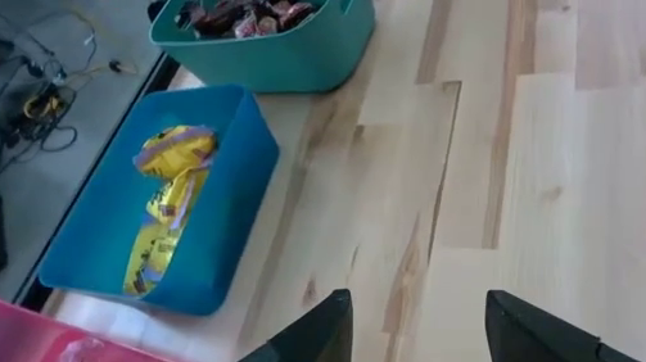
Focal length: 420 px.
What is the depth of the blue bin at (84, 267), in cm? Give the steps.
Actual span ≈ 13.9 cm
Edge pixels: (97, 168), (250, 227)
Span in pixels = √((250 − 97)² + (227 − 168)²) = 164 px
Distance = focal length × actual span / span in pixels = 420 × 13.9 / 164 = 35.6 cm
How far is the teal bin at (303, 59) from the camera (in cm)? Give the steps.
Actual span ≈ 18.7 cm
Edge pixels: (161, 46), (365, 46)
Span in pixels = 365 − 161 = 204 px
Distance = focal length × actual span / span in pixels = 420 × 18.7 / 204 = 38.5 cm
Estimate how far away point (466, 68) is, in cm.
35.3
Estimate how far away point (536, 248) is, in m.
0.262
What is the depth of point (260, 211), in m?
0.353
